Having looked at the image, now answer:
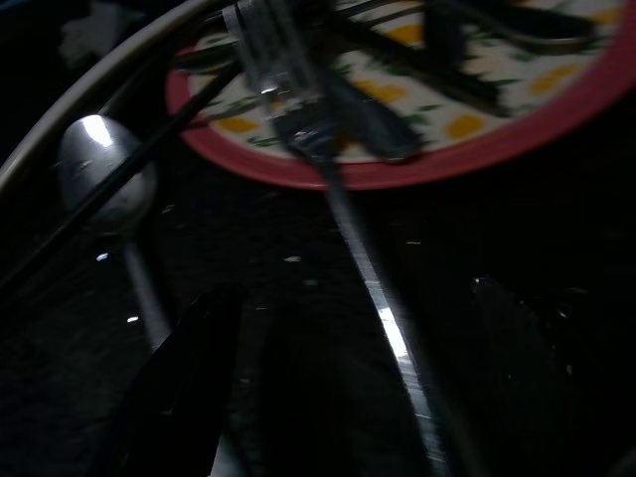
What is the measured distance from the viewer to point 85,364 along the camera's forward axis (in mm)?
135

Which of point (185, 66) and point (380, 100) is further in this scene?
point (185, 66)

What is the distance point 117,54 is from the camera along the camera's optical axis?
187mm

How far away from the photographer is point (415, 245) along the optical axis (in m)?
0.126

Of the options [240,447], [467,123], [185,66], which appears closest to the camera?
[240,447]

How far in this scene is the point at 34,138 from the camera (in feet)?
0.567

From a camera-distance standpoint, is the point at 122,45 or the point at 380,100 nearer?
the point at 380,100

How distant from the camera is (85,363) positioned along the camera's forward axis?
13.5 centimetres

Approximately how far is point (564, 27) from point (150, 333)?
0.592 feet

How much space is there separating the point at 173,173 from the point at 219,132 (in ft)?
0.090

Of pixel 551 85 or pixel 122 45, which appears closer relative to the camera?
pixel 551 85

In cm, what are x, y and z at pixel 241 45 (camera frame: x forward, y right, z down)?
(16.6, -3.3, -7.9)

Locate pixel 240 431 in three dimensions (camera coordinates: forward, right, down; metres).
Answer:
(0.111, -0.022, 0.053)

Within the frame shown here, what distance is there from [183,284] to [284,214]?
4.3cm

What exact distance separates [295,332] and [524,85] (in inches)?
4.41

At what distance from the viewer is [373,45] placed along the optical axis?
0.538 feet

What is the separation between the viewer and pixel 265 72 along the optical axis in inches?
6.25

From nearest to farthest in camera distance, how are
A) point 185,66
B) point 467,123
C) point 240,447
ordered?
point 240,447, point 467,123, point 185,66

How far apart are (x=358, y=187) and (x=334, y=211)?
1.6 centimetres

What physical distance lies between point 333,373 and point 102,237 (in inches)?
4.31

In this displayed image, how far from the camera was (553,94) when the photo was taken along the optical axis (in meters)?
0.131

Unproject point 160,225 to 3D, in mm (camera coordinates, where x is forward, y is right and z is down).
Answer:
(157, -62, -5)

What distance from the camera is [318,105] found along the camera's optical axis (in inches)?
5.73
